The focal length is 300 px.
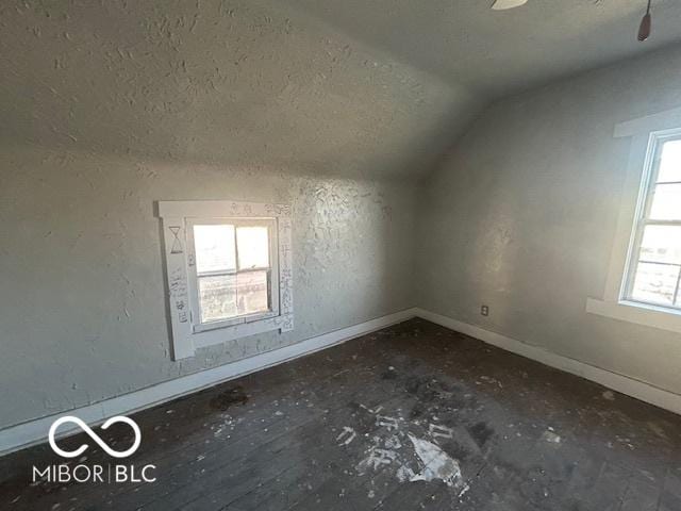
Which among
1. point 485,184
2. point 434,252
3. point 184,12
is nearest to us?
point 184,12

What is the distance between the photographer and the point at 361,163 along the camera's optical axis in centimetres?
291

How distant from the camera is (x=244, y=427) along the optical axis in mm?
1931

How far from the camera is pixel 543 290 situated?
2682 mm

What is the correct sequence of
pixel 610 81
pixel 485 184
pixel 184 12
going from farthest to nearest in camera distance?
pixel 485 184 > pixel 610 81 > pixel 184 12

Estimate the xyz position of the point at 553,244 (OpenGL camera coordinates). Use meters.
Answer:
(1.86, 0.10, -2.59)

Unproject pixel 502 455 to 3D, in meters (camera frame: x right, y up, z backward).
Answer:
(0.93, -1.14, -1.70)

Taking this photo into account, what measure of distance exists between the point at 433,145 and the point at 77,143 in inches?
113

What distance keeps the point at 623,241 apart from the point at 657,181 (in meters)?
0.45

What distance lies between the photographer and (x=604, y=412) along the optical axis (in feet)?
6.75

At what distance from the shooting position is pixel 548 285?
2645mm

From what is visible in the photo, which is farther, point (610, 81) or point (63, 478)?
point (610, 81)

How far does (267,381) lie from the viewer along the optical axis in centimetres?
245

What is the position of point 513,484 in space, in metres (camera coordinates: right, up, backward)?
(0.88, -1.17, -1.51)

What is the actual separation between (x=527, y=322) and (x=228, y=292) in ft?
8.97

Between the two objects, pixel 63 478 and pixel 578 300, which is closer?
pixel 63 478

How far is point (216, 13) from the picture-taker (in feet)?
4.60

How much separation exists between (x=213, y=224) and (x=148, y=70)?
3.39 feet

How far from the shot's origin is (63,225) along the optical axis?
5.79 ft

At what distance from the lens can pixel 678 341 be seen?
6.65 feet

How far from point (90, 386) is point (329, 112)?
2.47 metres

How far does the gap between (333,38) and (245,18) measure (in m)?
0.51

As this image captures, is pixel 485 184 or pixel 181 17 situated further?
pixel 485 184
